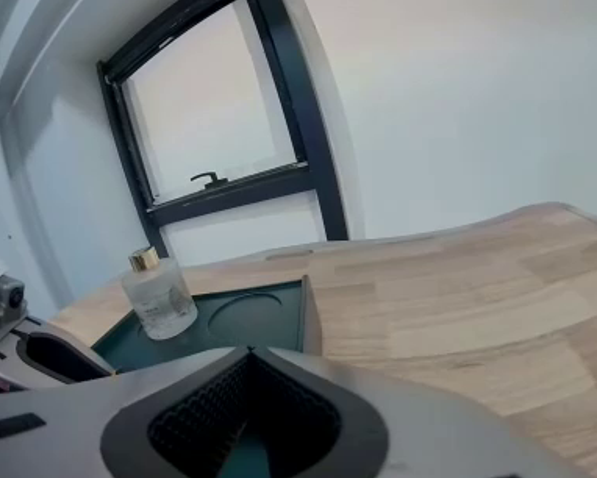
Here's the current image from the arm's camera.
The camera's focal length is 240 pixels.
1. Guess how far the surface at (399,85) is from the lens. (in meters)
Looks like 0.655 meters.
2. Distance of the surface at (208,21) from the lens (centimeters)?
I'd say 64.9 centimeters.
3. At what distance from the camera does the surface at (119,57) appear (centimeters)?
Close to 70.2 centimeters.
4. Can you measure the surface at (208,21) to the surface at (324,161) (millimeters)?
Estimated: 713 millimeters.
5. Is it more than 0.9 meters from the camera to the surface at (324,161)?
No
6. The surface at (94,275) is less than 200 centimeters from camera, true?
Yes
